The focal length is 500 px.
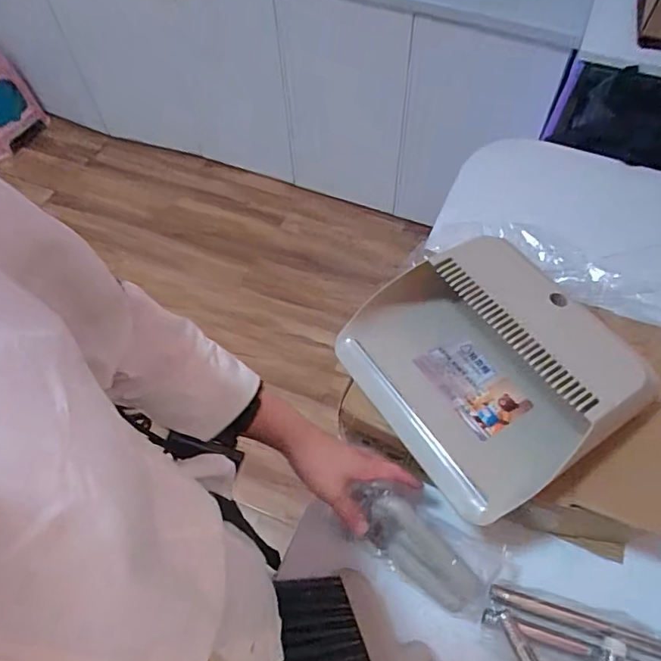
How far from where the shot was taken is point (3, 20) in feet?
5.561

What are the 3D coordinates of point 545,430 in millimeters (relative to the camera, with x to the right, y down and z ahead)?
(219, 102, 494)

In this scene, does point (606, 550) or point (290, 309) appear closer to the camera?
point (606, 550)

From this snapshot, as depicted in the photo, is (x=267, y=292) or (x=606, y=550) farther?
(x=267, y=292)

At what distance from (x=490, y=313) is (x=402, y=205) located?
1333 millimetres

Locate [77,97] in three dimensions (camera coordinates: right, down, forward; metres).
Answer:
(-0.860, -0.791, 1.838)

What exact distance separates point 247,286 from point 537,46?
100.3 centimetres

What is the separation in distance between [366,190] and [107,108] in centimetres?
92.9

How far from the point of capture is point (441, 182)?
1657 millimetres

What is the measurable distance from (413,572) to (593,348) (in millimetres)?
297

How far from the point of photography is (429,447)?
49.9 centimetres

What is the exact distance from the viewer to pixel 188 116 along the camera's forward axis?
5.851 ft

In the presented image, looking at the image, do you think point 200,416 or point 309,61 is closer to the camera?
point 200,416

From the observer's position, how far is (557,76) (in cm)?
122.5

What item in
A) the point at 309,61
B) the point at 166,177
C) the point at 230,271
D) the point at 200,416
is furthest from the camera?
the point at 166,177

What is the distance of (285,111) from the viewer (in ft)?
5.517

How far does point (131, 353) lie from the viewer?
40.7cm

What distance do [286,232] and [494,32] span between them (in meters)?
0.834

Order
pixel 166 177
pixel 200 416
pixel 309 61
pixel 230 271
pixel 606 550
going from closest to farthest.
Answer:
1. pixel 200 416
2. pixel 606 550
3. pixel 309 61
4. pixel 230 271
5. pixel 166 177

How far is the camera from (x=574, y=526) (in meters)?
0.511

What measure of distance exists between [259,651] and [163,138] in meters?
1.856

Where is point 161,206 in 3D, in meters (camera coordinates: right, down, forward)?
(-0.582, -0.425, 1.823)

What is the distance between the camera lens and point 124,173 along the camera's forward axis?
1928mm
